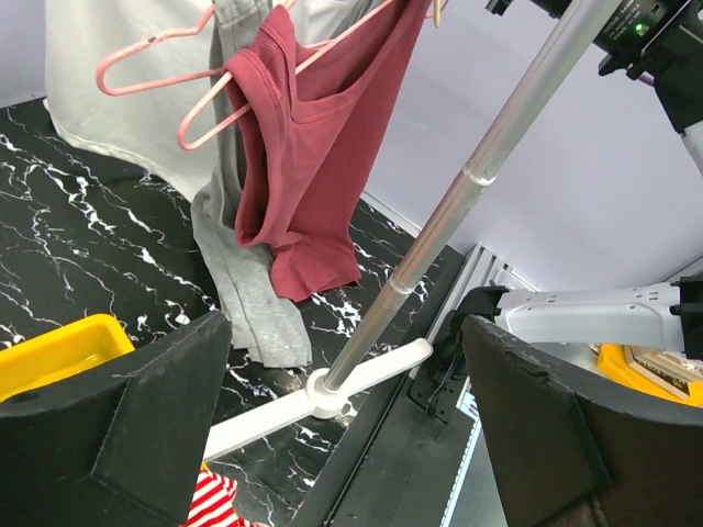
Prompt: Tell me if the fingertips are on the left or right side of the yellow bin at (84, 345) as seen in the image.
Response: right

Prompt: Which side of the image would the yellow bin at (84, 345) move toward on its way to the grey cloth at (267, 321), the left or the right?
Response: right

